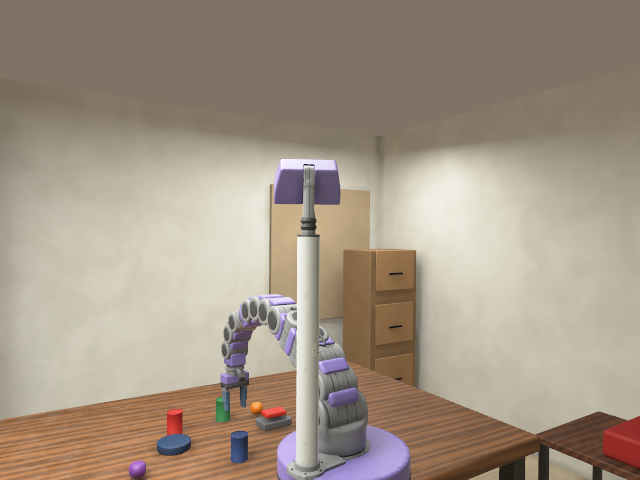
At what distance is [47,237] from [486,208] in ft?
11.119

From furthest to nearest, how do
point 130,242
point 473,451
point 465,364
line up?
point 465,364, point 130,242, point 473,451

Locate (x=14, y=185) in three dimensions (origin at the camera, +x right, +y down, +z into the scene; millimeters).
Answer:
(-2143, -382, 3293)

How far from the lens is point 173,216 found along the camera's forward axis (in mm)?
3883

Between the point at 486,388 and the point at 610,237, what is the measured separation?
1.571 meters

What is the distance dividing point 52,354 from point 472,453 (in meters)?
3.007

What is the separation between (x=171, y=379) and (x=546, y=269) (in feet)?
10.067

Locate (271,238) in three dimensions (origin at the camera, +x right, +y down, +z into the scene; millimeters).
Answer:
(-447, -14, 4324)

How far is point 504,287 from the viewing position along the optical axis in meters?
3.724

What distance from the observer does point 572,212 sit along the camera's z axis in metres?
3.264

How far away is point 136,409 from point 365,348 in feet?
7.559

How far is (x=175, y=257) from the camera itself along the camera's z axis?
389.6cm

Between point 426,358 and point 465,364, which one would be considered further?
point 426,358

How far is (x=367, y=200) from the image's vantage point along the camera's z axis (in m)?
4.909

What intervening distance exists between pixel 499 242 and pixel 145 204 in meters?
2.854

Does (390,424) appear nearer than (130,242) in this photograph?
Yes

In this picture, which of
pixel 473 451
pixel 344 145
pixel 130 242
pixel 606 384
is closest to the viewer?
pixel 473 451

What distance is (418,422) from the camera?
2.142 meters

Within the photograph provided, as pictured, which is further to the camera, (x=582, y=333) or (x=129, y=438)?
(x=582, y=333)

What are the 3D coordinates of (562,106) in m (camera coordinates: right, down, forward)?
(1.718, -0.946, 3.326)

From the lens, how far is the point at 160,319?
3.838 m

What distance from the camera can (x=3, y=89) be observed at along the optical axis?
3.252 metres

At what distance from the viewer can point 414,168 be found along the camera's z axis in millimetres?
4585
